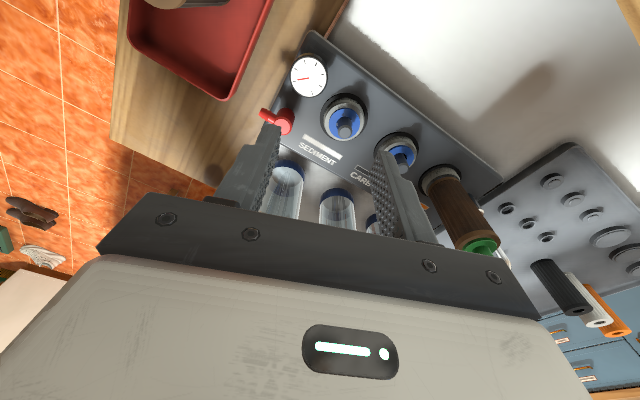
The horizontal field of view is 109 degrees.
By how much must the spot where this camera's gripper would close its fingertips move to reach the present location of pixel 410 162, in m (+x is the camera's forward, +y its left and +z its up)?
(0.147, -0.111, 0.017)

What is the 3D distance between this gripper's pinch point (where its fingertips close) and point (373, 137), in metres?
0.17

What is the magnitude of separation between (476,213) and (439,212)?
42 millimetres

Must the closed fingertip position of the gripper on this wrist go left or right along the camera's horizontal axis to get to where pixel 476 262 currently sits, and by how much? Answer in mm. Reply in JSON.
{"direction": "right", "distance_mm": 43}

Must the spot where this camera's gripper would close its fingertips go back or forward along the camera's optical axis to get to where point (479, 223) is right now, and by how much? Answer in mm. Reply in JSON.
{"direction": "forward", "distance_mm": 96}

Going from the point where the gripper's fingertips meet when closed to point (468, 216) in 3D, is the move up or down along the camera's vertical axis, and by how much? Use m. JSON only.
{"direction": "down", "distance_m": 0.049}

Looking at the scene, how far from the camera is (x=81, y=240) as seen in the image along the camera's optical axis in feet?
6.30

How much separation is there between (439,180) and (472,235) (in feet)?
0.31

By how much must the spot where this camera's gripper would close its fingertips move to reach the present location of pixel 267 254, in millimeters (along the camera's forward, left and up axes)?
(-93, 18, -44)

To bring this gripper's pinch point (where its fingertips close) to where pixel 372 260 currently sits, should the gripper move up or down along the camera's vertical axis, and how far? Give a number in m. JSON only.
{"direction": "down", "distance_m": 0.047}

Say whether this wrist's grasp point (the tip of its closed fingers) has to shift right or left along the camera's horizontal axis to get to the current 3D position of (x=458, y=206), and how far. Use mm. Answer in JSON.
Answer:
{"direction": "right", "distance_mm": 155}

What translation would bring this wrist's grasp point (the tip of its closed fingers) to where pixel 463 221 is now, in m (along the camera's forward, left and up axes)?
(0.104, -0.152, -0.054)

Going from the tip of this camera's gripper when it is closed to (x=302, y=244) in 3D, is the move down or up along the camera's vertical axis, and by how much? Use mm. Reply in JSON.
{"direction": "down", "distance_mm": 43}

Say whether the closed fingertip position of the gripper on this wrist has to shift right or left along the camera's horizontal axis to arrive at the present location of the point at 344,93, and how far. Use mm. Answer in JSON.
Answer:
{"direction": "right", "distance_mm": 23}

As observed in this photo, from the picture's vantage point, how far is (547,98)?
0.29 m

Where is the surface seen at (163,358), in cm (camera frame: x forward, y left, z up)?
(3.7, 2.5, -2.6)

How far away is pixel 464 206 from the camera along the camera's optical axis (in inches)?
10.45

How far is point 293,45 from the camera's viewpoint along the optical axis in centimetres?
26.1

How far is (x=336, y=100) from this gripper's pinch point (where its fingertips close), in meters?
0.14

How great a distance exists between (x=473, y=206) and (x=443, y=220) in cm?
3.5
